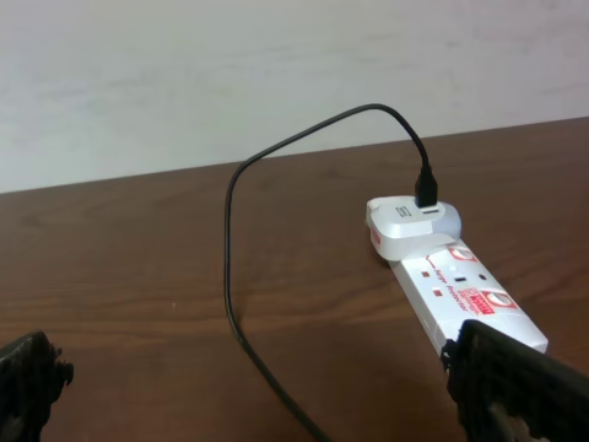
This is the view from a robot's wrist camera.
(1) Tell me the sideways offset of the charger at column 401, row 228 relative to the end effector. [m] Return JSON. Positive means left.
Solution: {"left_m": -0.126}
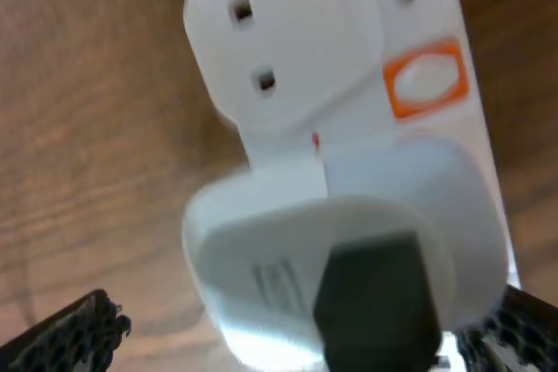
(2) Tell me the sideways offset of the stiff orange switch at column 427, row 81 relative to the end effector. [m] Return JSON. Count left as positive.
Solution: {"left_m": -0.040}
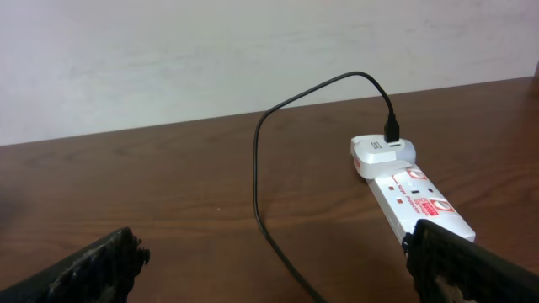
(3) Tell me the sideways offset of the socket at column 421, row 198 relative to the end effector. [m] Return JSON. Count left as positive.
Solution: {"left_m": -0.163}
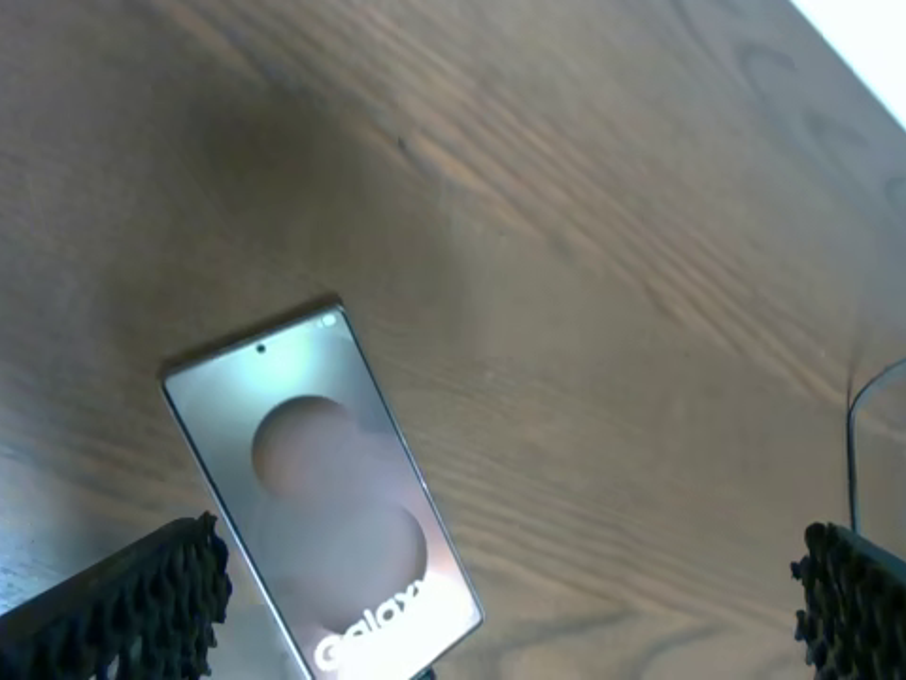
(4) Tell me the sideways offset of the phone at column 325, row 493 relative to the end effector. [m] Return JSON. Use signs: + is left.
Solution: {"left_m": 0.085}
